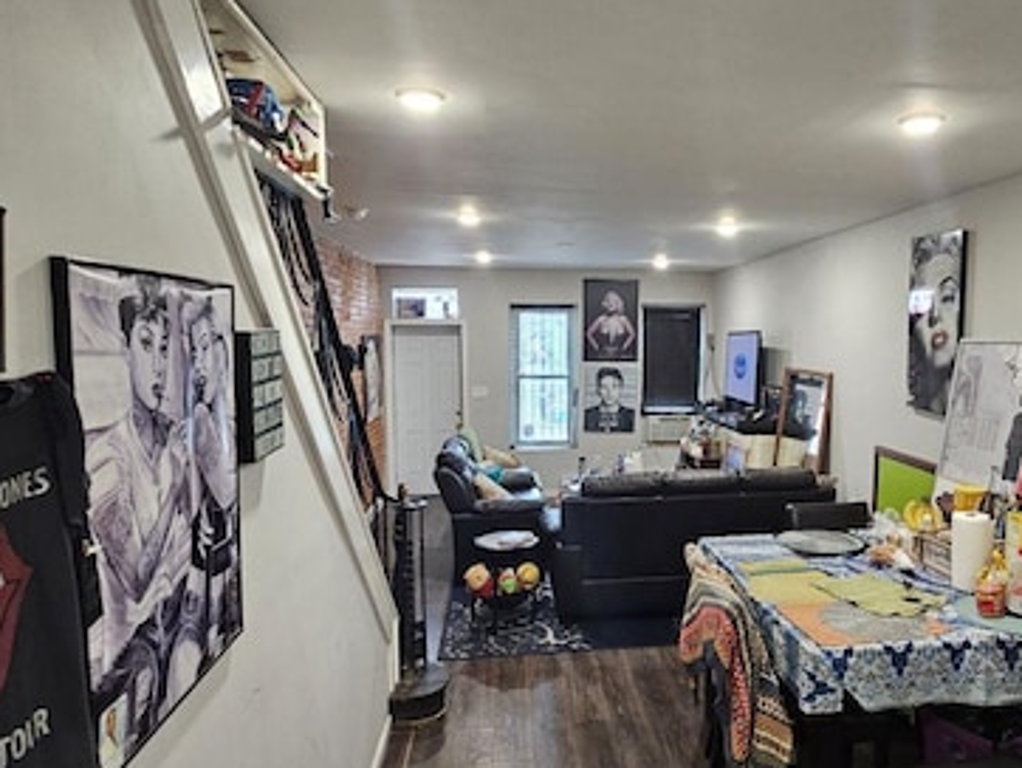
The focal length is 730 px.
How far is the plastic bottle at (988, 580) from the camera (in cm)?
225.6
